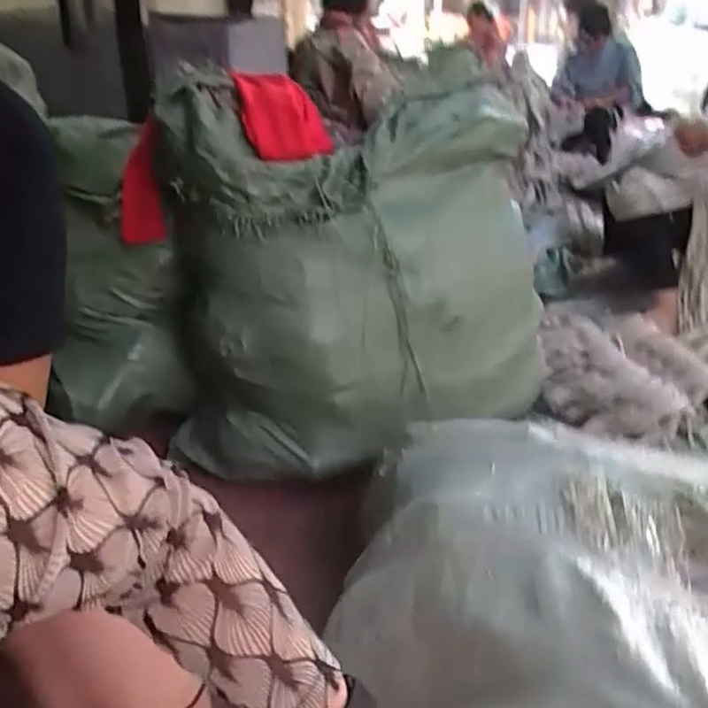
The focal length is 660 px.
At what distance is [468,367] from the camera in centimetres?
123.2

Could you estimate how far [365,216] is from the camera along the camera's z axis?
107.2 centimetres

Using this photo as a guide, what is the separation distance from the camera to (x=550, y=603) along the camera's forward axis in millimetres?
637

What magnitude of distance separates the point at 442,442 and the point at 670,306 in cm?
127.0

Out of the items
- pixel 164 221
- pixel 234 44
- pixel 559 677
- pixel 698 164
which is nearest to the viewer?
pixel 559 677

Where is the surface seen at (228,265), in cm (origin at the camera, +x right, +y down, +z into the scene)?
(-21.3, -15.2, 112.1)

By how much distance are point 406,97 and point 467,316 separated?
42.0cm

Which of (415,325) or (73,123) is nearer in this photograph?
(415,325)

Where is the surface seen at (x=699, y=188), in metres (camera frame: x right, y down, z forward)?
(0.922, -0.440, 1.755)

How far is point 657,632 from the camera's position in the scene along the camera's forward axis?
579 millimetres

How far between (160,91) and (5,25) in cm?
79.4

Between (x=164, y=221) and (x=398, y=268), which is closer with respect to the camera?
(x=398, y=268)

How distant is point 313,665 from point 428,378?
0.858 metres

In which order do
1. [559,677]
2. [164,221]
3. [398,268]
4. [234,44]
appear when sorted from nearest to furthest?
[559,677]
[398,268]
[164,221]
[234,44]

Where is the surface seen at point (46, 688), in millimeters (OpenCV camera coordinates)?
(-290, 315, 621)

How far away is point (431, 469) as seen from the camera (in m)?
0.950

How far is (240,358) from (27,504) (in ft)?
2.967

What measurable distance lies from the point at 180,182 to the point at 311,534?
2.422 ft

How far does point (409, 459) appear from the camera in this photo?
0.970m

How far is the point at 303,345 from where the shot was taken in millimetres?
1088

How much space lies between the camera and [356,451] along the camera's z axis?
1208 millimetres

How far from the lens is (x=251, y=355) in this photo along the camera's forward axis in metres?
1.127

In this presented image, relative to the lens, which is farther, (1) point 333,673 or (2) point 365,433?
(2) point 365,433
